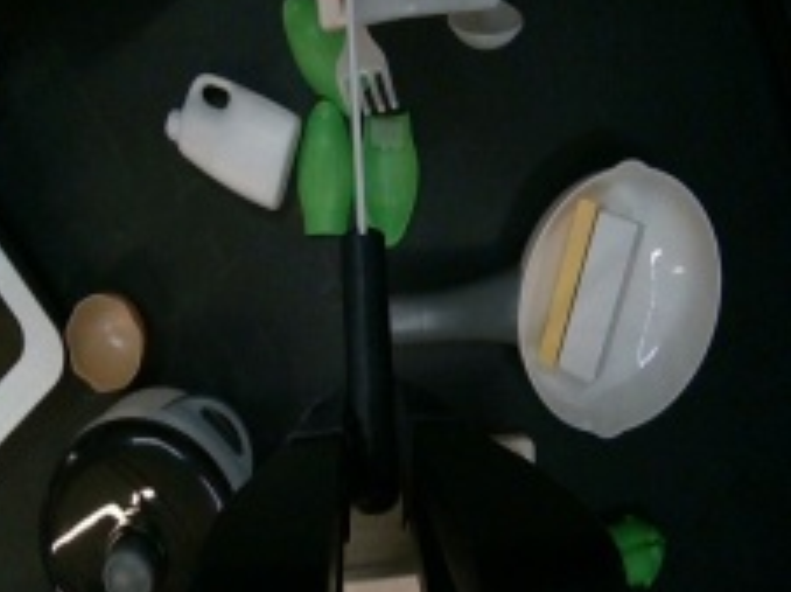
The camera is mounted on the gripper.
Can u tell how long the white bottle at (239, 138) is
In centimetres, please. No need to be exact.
Around 6 cm long.
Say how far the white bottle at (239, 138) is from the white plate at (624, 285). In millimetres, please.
Best guess: 221 mm.
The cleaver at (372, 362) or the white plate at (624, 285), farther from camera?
Farther: the white plate
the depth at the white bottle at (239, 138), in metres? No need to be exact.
Approximately 0.29 m.
